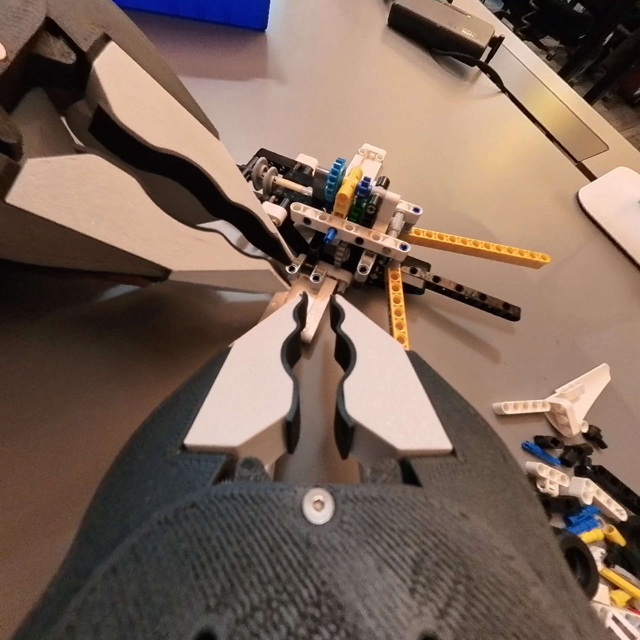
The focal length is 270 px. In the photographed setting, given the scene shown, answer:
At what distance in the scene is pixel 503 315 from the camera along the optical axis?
7.11 inches

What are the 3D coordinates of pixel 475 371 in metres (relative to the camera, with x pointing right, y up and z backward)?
(0.108, -0.036, -0.187)

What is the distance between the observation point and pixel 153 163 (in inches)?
4.04

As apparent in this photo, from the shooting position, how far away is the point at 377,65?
309mm

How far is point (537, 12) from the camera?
3.792ft

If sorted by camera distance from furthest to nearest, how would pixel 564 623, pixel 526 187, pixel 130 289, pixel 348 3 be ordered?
1. pixel 348 3
2. pixel 526 187
3. pixel 130 289
4. pixel 564 623

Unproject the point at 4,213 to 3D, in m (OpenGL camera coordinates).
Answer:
(-0.080, 0.027, -0.068)

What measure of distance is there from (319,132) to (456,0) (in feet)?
1.547

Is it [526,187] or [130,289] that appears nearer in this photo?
[130,289]

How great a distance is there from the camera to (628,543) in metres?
0.157

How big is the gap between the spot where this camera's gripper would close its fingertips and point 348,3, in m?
0.443

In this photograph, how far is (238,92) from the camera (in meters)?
0.235

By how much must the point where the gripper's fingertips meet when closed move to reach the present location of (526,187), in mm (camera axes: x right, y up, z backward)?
(222, 128, -136)

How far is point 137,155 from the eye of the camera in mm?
98

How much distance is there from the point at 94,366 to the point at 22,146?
0.097 meters

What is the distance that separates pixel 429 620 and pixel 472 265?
23.5 cm

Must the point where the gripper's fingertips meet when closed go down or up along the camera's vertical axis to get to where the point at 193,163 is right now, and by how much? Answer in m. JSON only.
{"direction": "up", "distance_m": 0.046}

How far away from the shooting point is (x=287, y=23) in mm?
295

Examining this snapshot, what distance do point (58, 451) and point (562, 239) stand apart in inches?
16.26

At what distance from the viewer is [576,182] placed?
0.319m

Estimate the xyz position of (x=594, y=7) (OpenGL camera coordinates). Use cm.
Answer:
(120.0, 136.9, -117.5)

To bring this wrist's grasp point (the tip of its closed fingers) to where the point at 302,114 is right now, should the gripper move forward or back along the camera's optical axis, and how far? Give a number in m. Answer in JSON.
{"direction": "forward", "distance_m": 0.092}

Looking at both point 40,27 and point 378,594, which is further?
point 40,27

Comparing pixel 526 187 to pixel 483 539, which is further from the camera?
pixel 526 187

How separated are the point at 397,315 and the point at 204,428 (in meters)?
0.118

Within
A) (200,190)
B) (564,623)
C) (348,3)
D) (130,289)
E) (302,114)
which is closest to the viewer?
(564,623)

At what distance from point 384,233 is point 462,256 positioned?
11.1 centimetres
